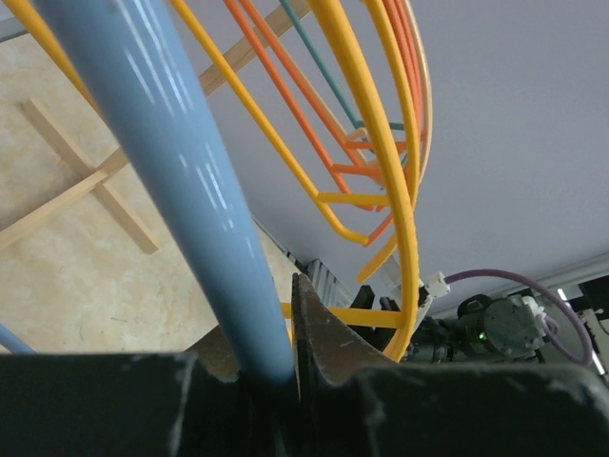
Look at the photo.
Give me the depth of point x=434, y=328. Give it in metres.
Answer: 0.475 metres
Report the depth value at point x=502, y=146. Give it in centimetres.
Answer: 74.7 centimetres
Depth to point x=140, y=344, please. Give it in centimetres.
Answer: 55.0 centimetres
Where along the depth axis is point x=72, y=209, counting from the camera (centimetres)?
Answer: 54.9 centimetres
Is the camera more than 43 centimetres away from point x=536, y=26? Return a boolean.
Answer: true
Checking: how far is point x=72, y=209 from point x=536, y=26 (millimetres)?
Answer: 724 millimetres
